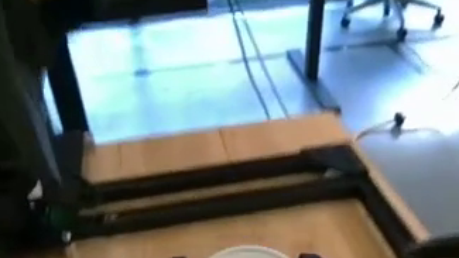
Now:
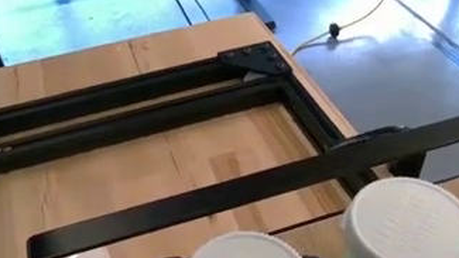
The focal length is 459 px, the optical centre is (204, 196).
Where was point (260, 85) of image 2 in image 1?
[339, 182]
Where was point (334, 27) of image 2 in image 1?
[399, 116]
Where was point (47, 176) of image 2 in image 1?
[144, 244]
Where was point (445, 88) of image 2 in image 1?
out of view
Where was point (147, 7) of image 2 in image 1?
[219, 84]
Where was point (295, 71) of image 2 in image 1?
[371, 171]
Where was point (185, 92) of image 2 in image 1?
[270, 180]
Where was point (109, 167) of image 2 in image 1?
[199, 241]
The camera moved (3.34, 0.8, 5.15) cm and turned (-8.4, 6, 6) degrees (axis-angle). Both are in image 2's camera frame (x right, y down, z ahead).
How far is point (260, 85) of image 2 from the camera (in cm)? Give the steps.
Match in image 1: (339, 182)
Lens distortion: small
Corrected for the turn = (339, 182) rotated by (8.4, -6, -6) degrees = (284, 104)
Parallax in x = 284 - 260 = 24 px
Pixels from centre = 284 - 204 = 80 px
Depth = (focal length · move right - pixels from centre · move ahead) / parallax = (459 · 3.34 - 80 · 5.15) / 24 = (1533.06 - 412) / 24 = 1121.06 / 24 = 46.7 cm
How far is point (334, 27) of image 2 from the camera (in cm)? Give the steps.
Match in image 1: (399, 116)
Lens distortion: small
Corrected for the turn = (399, 116) rotated by (8.4, -6, -6) degrees = (338, 31)
Parallax in x = 338 - 334 = 4 px, too small to triangulate
Depth ≈ 221.8 cm
